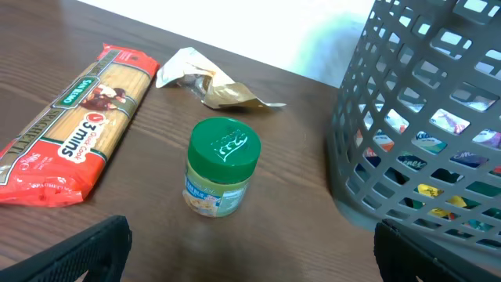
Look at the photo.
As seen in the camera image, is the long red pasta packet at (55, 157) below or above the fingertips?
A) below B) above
B
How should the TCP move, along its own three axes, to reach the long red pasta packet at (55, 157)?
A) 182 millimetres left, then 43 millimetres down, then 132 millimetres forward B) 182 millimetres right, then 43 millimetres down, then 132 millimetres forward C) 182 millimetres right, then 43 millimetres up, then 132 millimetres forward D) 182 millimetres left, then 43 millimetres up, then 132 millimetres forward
A
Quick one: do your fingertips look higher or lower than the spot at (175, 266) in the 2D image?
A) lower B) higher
B
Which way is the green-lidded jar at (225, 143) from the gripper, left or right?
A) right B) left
B
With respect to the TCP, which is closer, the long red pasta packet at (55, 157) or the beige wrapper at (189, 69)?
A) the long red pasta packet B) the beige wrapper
A
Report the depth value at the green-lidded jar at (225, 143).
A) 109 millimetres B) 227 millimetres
B
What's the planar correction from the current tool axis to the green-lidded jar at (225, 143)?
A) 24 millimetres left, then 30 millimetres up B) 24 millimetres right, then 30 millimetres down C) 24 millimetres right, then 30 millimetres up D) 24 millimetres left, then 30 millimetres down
D
